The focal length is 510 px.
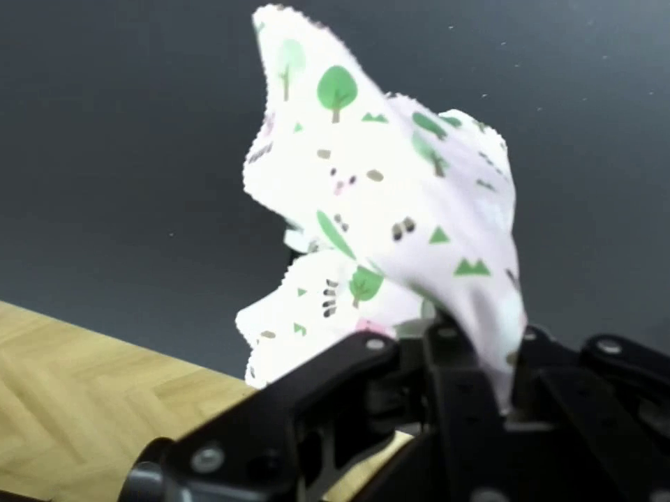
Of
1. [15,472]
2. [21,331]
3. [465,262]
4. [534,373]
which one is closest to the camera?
[534,373]

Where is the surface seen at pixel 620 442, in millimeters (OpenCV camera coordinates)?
(46, 31, 80)

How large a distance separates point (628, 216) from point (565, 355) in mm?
372

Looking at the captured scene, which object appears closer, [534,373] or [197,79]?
[534,373]

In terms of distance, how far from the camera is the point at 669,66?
374 millimetres

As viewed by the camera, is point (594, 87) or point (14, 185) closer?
point (594, 87)

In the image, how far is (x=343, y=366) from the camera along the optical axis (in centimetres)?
11.0

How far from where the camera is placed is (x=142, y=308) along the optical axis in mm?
489

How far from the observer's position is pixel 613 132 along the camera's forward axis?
1.306 feet

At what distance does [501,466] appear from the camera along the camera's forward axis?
0.074 meters

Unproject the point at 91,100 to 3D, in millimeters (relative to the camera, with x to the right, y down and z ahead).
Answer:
(-187, -116, 405)

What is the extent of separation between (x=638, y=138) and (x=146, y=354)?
1332 millimetres

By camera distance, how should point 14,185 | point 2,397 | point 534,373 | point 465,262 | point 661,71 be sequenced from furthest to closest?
point 2,397, point 14,185, point 661,71, point 465,262, point 534,373

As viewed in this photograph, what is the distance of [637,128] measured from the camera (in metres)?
0.395

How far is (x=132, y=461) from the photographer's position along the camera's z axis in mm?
1628

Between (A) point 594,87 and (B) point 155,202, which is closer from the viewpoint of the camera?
(A) point 594,87

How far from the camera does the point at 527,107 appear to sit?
1.286ft

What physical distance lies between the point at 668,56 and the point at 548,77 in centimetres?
9.0

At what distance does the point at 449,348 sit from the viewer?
4.67 inches

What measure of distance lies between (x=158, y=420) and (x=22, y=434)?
40.9cm

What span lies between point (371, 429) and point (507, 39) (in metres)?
0.340

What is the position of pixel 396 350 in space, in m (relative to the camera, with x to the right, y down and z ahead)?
(0.015, 0.023, 0.120)

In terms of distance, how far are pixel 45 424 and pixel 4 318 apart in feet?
1.230
